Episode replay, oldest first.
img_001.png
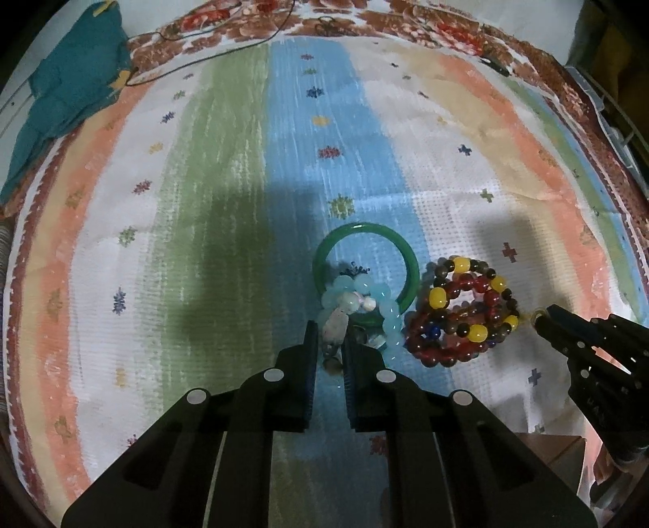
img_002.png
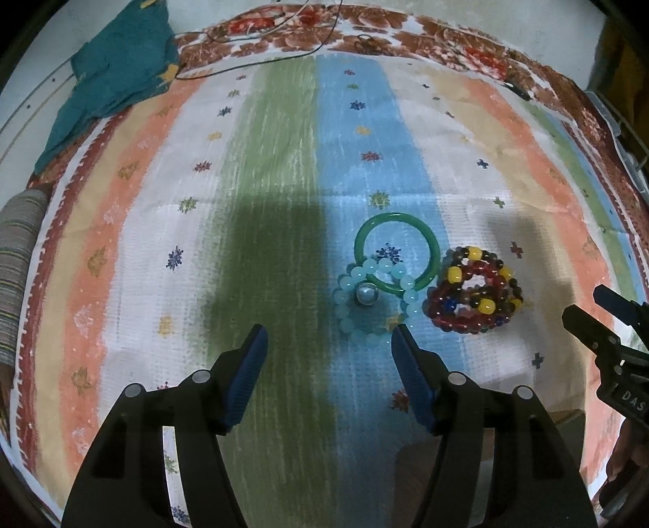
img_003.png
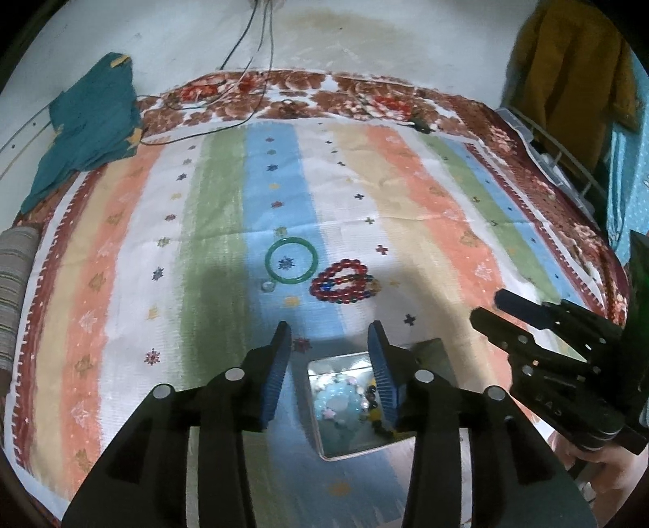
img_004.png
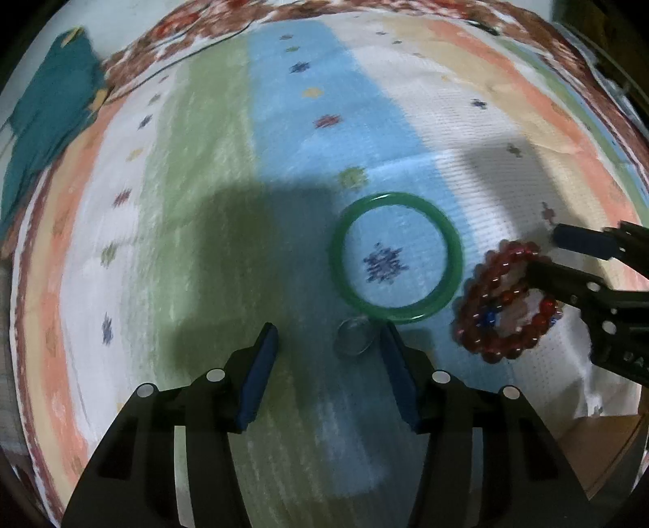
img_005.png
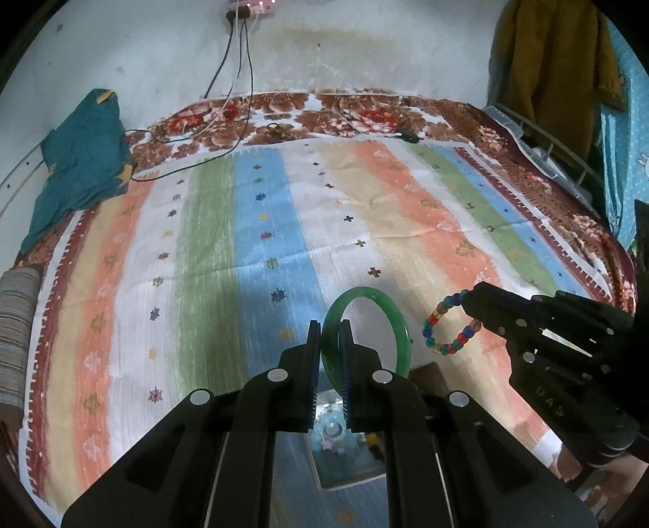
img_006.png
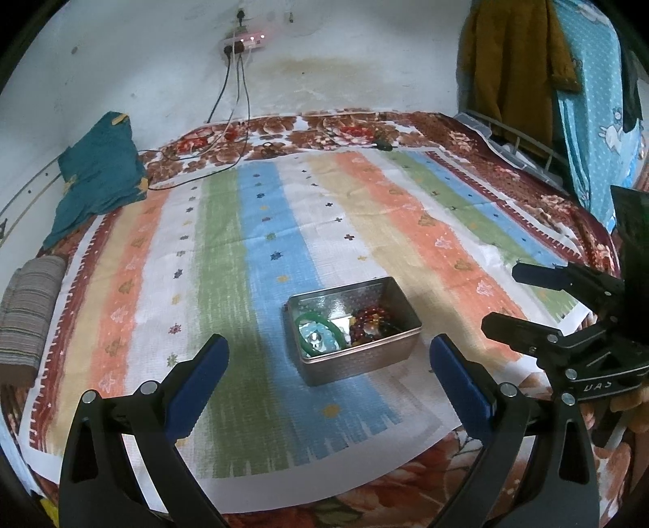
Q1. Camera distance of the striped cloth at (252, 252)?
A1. ~450 millimetres

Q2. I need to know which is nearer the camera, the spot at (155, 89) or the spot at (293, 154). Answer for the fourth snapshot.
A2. the spot at (293, 154)

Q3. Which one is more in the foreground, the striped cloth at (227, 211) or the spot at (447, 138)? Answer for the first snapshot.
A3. the striped cloth at (227, 211)

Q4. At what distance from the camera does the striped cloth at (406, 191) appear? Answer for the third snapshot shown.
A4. ~468 millimetres

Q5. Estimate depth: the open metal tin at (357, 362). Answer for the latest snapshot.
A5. ~262 millimetres

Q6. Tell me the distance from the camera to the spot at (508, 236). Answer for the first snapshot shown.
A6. ~185 millimetres

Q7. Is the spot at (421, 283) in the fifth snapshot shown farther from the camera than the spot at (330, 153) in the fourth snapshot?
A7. yes

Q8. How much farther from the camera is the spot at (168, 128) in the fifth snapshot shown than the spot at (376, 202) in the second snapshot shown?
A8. 417 millimetres

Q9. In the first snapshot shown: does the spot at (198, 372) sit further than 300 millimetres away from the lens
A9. no

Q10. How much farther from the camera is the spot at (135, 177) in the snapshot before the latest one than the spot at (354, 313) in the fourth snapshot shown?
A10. 396 millimetres

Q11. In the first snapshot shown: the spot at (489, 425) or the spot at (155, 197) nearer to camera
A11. the spot at (489, 425)

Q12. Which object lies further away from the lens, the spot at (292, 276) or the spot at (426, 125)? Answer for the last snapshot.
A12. the spot at (426, 125)

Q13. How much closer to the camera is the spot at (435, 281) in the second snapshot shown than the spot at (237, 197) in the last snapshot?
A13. 392 millimetres

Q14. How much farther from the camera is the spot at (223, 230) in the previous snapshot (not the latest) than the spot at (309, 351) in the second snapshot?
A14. 235 millimetres

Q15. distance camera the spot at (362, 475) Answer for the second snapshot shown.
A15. ~132 millimetres

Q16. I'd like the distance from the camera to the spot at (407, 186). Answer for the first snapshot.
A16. ~197 millimetres

